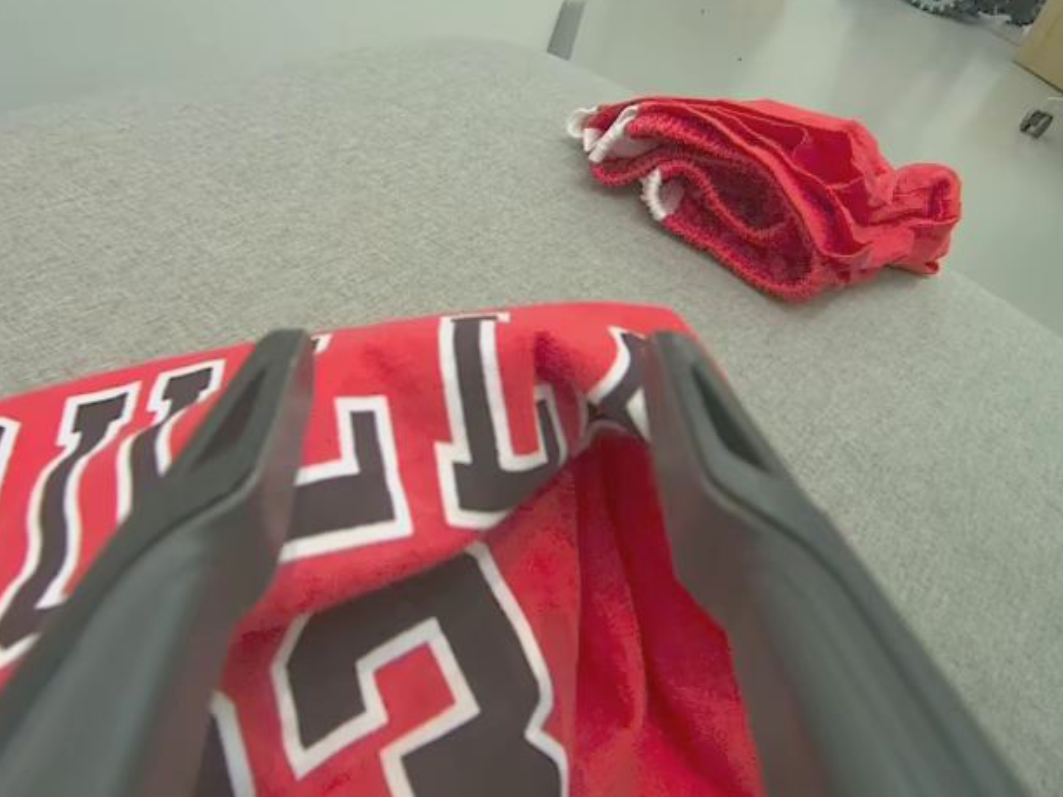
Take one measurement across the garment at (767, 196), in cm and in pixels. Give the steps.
Actual size ≈ 18.3 cm
Edge pixels: (585, 151), (949, 242)
Size in pixels = √((949 − 585)² + (242 − 151)²) = 375 px
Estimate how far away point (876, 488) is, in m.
0.301
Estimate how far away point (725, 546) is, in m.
0.078
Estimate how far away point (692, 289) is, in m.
0.369
